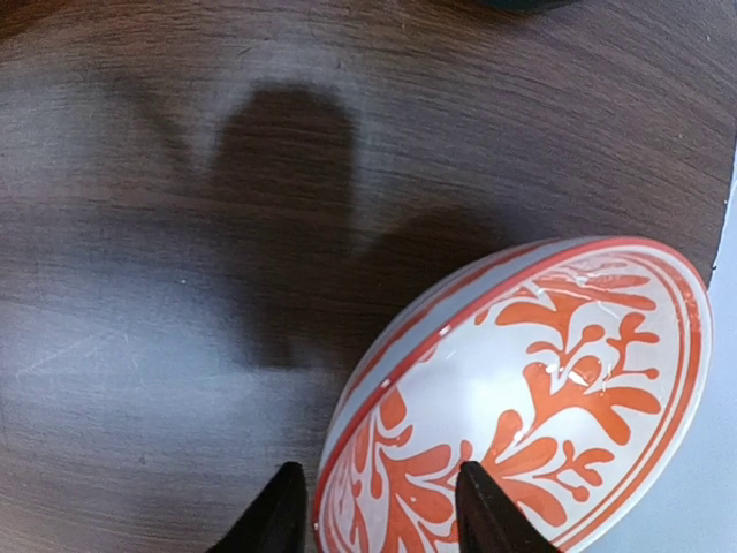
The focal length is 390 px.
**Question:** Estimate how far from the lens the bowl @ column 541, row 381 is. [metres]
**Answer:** Approximately 0.116 metres

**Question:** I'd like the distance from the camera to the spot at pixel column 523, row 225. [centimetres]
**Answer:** Approximately 12.1 centimetres

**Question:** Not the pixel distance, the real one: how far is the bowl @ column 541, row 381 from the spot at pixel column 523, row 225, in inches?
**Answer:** Approximately 2.0 inches

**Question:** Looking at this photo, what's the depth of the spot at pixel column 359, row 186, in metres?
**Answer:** Approximately 0.106 metres

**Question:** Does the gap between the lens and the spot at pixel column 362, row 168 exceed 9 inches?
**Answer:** No

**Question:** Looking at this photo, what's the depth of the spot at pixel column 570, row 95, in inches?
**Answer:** Approximately 4.4 inches

